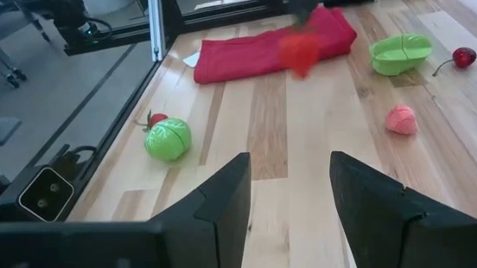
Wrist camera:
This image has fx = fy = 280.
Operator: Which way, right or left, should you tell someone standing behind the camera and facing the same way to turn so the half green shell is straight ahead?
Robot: right
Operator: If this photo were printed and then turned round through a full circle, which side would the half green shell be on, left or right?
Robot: right
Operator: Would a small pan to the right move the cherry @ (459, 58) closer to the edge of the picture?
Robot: no
